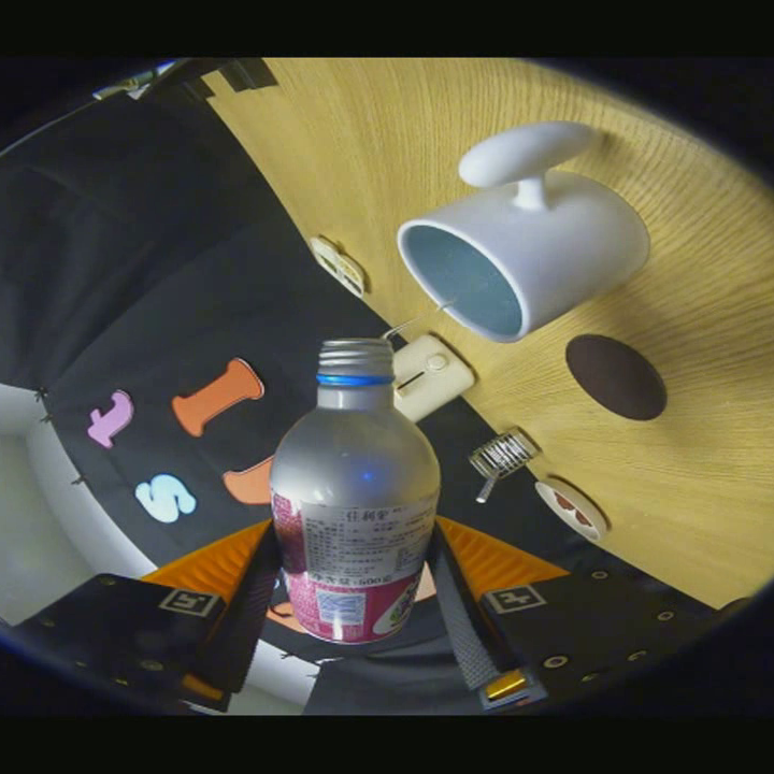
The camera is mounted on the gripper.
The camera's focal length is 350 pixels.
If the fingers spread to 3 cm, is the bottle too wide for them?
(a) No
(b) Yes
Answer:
b
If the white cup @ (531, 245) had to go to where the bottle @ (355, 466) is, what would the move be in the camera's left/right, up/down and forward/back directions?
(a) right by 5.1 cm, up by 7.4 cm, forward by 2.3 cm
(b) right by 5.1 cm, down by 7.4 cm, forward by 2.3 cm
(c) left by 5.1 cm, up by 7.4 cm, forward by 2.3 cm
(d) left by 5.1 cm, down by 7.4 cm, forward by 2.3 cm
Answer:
d
